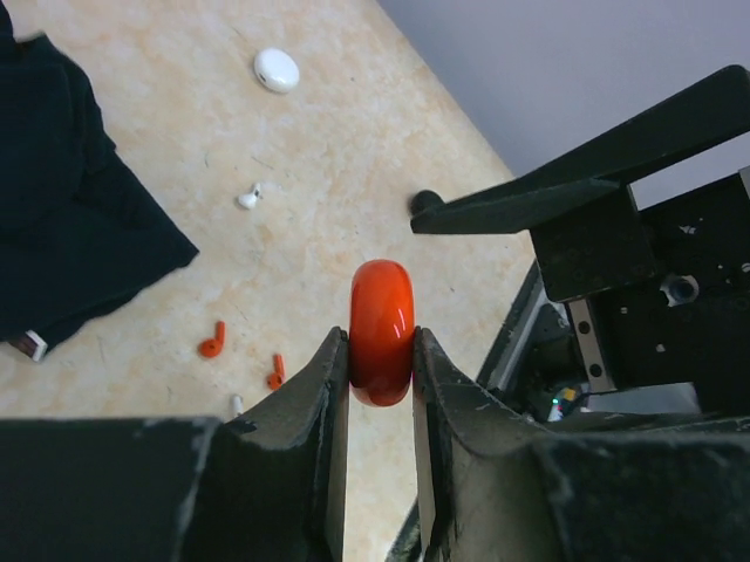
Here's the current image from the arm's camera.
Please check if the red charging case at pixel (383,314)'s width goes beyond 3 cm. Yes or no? No.
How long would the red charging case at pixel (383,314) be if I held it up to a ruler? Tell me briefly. Somewhere around 4.6 cm.
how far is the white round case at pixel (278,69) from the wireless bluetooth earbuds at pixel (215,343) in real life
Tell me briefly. Roughly 30.3 cm.
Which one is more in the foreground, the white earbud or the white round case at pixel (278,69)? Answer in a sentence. The white earbud is closest.
